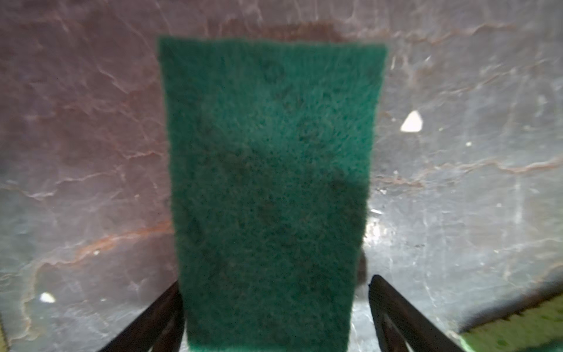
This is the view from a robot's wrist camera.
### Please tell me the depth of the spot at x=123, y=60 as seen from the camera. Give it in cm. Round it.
Roughly 8 cm

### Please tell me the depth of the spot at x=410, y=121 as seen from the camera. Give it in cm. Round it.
Roughly 8 cm

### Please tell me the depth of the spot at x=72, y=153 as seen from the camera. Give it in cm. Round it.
Roughly 8 cm

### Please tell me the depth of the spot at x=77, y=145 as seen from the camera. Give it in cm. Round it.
Roughly 8 cm

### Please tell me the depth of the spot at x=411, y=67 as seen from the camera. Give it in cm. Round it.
Roughly 8 cm

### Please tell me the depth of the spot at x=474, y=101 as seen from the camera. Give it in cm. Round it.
Roughly 8 cm

